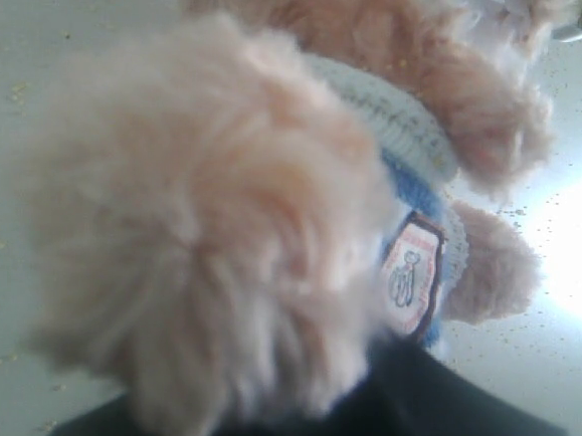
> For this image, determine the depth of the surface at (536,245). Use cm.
Around 37.5 cm.
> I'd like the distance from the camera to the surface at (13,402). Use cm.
Around 17.3 cm.
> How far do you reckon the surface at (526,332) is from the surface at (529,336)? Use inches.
Around 0.2 in.
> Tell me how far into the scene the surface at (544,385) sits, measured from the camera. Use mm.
Around 379 mm.
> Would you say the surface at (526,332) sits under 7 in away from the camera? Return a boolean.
False
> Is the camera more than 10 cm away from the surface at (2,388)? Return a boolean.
True
